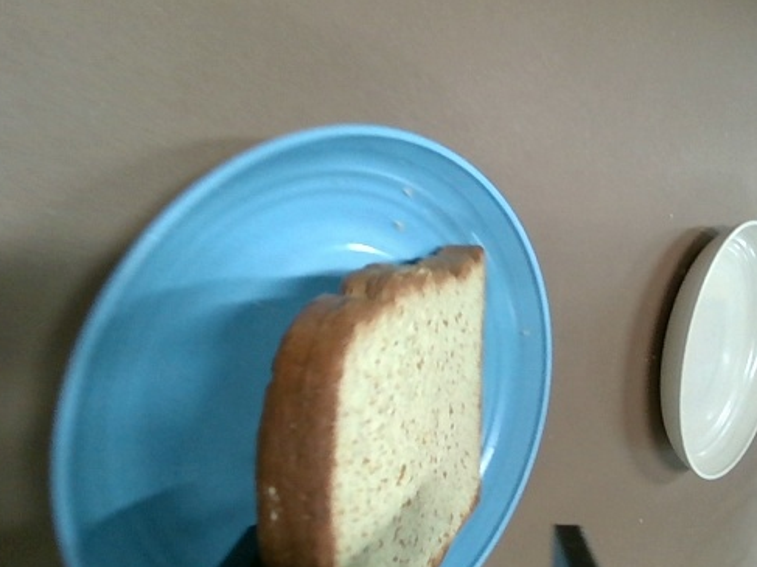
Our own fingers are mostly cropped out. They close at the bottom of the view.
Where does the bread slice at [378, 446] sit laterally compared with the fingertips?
left 0.7 cm
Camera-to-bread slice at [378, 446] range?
about 13.5 cm
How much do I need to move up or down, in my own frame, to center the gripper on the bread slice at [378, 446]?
up 3.6 cm
